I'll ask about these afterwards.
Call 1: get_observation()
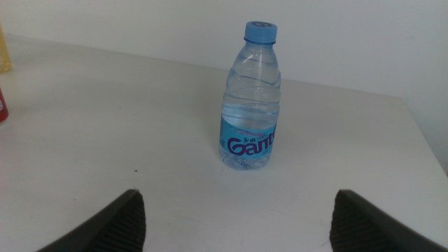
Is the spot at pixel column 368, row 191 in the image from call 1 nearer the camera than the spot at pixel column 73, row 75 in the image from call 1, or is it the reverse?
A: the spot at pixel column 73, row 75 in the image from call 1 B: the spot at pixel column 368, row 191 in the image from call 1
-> B
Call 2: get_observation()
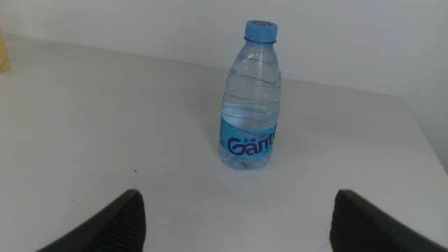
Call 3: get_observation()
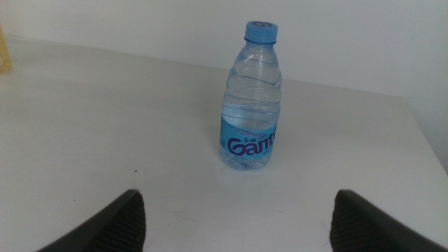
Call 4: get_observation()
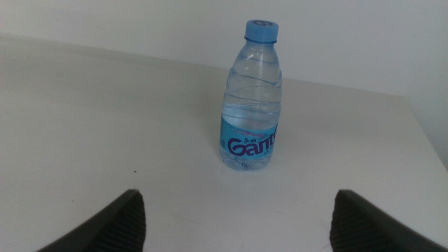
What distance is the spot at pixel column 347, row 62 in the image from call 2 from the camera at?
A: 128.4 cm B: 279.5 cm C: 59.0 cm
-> C
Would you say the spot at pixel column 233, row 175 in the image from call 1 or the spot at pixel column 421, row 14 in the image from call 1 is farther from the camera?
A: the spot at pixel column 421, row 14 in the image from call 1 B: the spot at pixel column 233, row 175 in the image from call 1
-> A
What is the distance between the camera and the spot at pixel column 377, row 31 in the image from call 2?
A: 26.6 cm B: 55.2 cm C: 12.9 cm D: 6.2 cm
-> B
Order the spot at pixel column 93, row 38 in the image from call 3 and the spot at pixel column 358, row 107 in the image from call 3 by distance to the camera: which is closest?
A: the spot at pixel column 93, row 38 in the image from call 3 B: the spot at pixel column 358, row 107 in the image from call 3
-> B
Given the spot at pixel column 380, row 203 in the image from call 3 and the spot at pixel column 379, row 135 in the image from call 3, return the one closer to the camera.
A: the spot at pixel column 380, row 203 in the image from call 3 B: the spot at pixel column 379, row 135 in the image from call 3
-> A
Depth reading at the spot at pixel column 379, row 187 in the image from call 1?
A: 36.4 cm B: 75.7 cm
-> A
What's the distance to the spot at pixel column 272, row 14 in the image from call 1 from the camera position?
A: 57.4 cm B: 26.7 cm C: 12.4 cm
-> A
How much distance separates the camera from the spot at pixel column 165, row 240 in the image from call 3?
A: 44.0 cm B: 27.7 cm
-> B
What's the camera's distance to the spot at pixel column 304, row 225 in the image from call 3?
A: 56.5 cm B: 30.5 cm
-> B
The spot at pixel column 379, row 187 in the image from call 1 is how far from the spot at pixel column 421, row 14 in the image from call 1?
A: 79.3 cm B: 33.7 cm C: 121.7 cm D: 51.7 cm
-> B
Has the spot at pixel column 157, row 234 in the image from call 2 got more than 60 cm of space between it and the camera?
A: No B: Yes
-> A
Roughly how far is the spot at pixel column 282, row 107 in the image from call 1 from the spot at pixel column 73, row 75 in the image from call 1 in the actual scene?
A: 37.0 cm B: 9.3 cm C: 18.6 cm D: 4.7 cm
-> A
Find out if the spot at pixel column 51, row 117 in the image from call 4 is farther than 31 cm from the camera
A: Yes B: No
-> A
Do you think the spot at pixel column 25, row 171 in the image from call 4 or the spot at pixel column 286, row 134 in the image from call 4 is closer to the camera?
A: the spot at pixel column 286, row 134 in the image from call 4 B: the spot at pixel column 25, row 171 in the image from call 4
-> B
